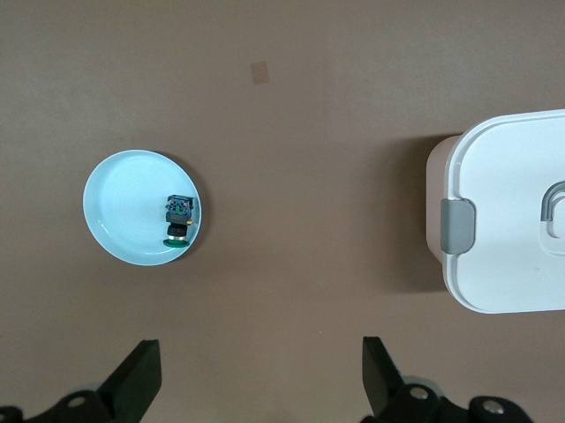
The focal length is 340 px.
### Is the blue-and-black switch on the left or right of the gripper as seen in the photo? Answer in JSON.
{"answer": "left"}

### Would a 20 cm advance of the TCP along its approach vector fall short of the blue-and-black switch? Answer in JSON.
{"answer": true}

